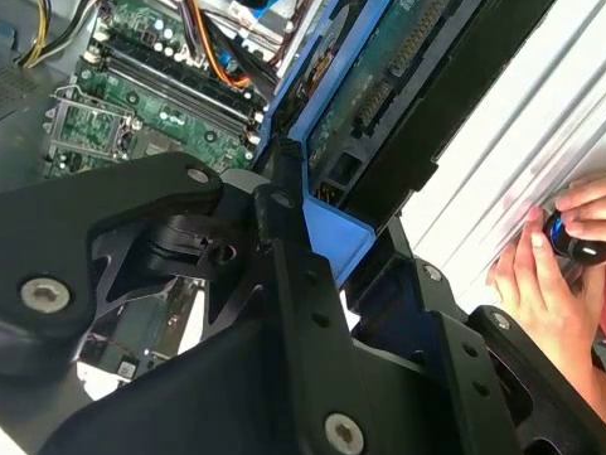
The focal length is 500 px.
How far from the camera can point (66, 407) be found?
6.5 cm

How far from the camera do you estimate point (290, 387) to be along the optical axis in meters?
0.067

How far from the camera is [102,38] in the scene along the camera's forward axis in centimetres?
39.5

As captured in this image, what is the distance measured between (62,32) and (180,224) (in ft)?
1.290

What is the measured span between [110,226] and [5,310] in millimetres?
26

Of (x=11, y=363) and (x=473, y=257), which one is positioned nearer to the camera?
(x=11, y=363)

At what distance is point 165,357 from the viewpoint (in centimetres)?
43.8

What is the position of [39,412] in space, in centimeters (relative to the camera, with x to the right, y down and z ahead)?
(-3.3, 2.3, 6.3)

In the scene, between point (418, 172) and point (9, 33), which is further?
point (9, 33)

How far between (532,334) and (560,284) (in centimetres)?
8.3

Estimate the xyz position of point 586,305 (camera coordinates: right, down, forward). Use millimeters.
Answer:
(284, 78, 502)

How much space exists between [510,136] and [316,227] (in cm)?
40.3

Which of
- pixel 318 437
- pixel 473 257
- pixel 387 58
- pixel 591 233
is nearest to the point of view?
pixel 318 437

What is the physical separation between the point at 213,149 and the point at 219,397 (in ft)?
1.338

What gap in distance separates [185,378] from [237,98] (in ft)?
1.253

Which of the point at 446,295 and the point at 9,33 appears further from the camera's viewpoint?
the point at 9,33

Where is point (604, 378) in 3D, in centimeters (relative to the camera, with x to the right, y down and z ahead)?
(36.1, 18.1, 60.1)

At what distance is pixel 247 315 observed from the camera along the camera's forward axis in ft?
0.303

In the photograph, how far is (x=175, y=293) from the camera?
19.93 inches

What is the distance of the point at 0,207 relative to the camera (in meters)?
0.075

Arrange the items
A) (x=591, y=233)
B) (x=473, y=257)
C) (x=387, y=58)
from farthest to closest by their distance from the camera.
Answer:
(x=473, y=257) → (x=591, y=233) → (x=387, y=58)

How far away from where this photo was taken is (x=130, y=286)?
10.1 cm

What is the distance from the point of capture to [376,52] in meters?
0.126
